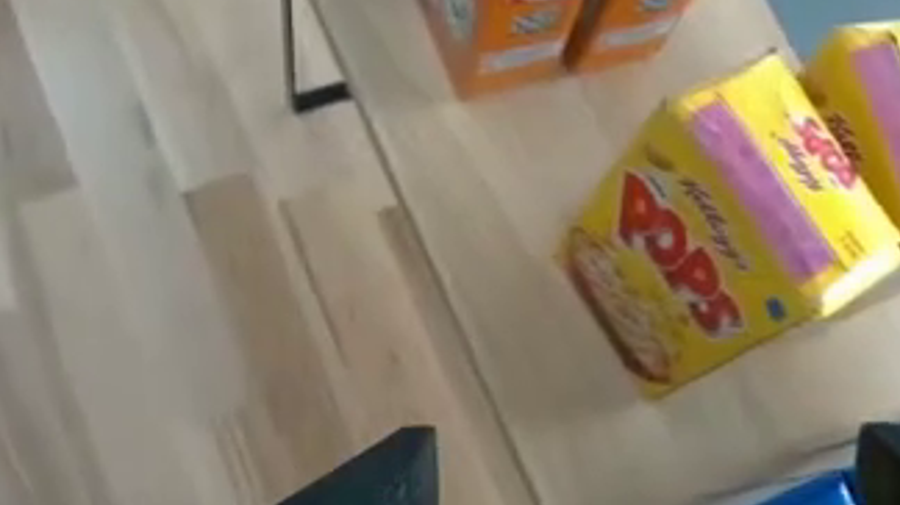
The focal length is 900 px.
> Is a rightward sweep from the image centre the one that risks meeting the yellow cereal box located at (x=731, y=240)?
yes
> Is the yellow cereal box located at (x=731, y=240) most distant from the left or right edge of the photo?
left
